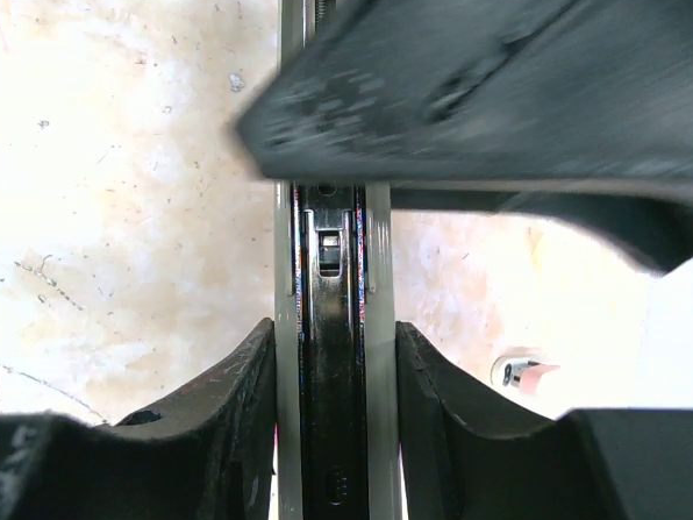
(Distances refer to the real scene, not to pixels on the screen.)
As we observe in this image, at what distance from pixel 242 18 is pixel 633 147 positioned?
0.735ft

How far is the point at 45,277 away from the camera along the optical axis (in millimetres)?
198

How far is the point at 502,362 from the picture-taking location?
1.276 ft

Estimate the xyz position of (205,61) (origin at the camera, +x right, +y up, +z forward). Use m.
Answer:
(-0.070, 0.098, 0.227)

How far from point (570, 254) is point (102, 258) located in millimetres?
397

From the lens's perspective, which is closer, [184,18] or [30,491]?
[30,491]

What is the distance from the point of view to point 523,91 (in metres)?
0.067

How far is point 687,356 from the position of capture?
51.1cm

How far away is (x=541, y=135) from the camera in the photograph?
0.067 metres

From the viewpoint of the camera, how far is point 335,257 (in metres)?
0.109

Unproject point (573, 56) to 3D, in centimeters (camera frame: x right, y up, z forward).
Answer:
(3.3, 2.9, 6.5)

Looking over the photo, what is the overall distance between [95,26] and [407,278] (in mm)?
223

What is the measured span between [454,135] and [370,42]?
0.020 m

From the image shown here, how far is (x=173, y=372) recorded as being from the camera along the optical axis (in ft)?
0.765

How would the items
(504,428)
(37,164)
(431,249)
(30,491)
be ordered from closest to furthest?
(30,491) → (504,428) → (37,164) → (431,249)

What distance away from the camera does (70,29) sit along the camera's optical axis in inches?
7.68

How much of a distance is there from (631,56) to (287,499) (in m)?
0.115

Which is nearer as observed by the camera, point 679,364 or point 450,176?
point 450,176

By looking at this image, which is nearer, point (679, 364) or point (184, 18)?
point (184, 18)

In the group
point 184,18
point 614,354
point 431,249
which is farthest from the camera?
point 614,354

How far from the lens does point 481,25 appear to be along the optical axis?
67mm

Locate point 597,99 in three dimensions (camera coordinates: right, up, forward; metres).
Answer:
(0.036, 0.023, 0.064)
